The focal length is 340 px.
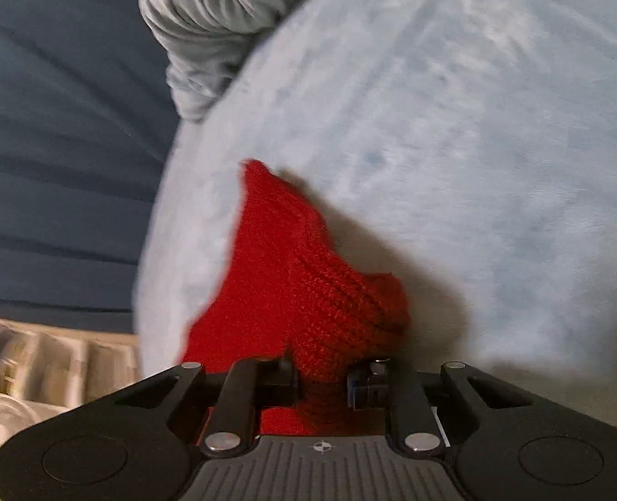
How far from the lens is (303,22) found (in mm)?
398

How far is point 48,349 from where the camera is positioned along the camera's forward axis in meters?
1.11

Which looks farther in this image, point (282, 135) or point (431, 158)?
point (282, 135)

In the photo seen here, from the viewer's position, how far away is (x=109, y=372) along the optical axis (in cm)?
118.2

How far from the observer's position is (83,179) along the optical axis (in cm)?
108.0

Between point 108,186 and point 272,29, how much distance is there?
3.104 ft

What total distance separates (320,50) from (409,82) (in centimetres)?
17.5

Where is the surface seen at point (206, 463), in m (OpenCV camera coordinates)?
(-0.018, 0.037, 0.049)

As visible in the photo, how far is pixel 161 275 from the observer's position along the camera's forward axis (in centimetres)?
89.4

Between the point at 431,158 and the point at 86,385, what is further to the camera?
the point at 86,385

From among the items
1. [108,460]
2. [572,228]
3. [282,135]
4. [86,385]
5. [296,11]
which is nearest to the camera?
[108,460]

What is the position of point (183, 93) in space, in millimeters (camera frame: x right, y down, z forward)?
(-328, -409, 780)

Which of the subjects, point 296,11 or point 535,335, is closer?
point 535,335

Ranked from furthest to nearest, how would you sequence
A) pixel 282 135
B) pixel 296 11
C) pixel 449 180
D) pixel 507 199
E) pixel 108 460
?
pixel 296 11
pixel 282 135
pixel 449 180
pixel 507 199
pixel 108 460

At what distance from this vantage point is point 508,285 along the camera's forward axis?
12.7 centimetres

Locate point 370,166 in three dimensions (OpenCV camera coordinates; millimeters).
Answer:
(41, -57, 223)

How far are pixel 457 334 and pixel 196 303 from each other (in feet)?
1.47

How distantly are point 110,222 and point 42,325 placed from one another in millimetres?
582

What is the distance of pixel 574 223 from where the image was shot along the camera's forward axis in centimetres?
10.5

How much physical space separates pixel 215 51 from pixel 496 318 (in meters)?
0.68

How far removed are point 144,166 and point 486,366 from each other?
1.34 metres

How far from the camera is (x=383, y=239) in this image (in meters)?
0.20

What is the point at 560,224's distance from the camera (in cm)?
11.1
